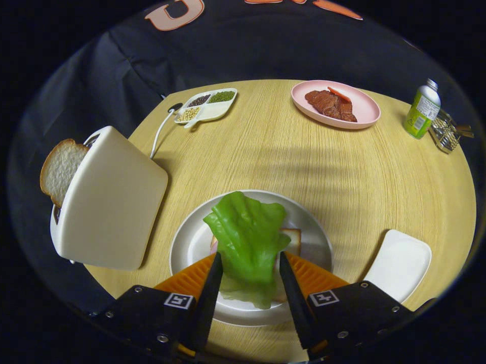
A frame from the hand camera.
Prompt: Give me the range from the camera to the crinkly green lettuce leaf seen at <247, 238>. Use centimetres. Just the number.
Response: 13.5

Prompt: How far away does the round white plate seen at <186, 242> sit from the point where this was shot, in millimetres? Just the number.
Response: 205

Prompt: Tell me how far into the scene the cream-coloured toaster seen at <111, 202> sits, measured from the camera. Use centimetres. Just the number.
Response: 16.3

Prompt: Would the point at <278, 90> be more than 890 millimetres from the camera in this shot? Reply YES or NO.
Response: NO.

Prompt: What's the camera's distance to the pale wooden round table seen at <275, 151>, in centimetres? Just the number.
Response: 27.4

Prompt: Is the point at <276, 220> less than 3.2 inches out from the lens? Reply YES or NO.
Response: NO.

